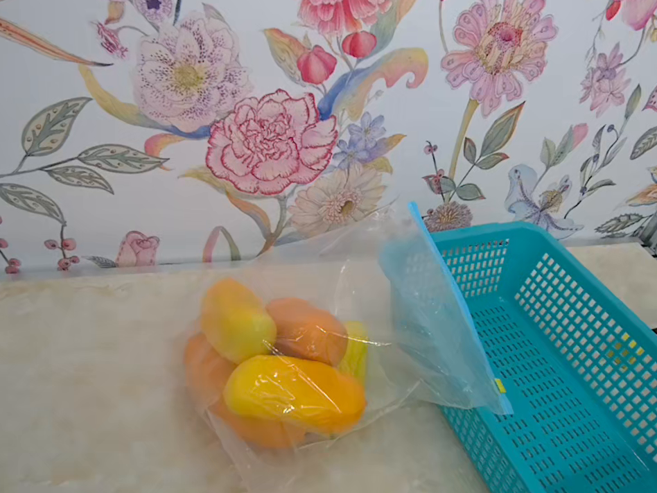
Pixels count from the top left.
Is the basket or is the mango near x=235, y=319 the farther one from the camera? -> The basket.
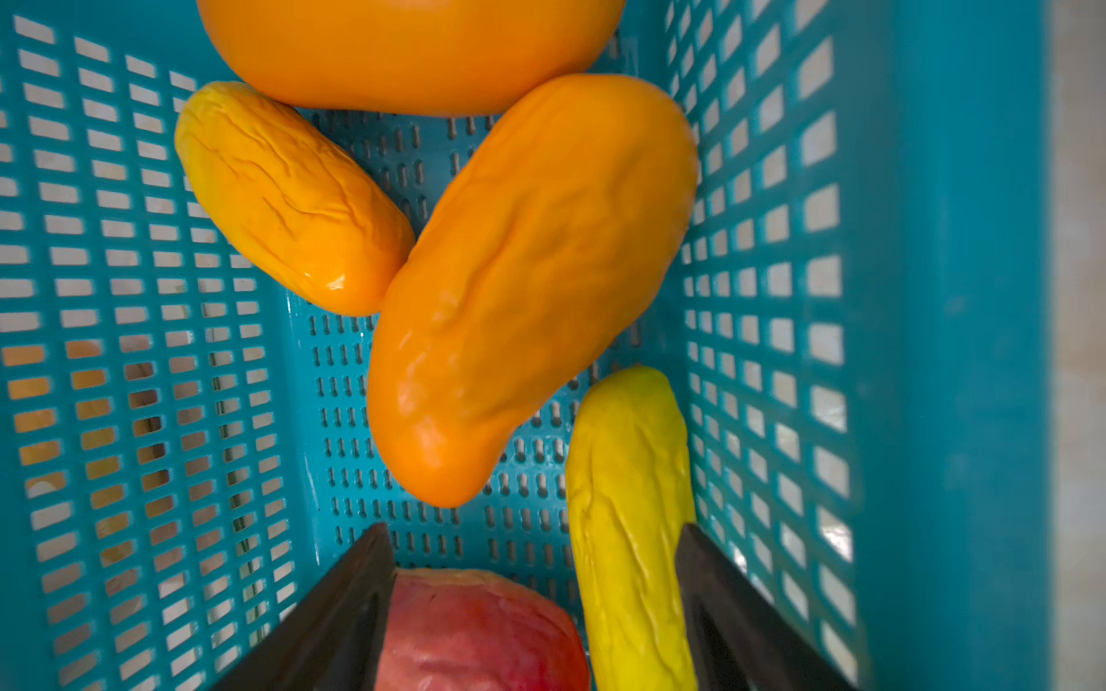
Is the wrinkled orange mango near x=547, y=248 or is the teal basket the farther one from the camera? -> The wrinkled orange mango.
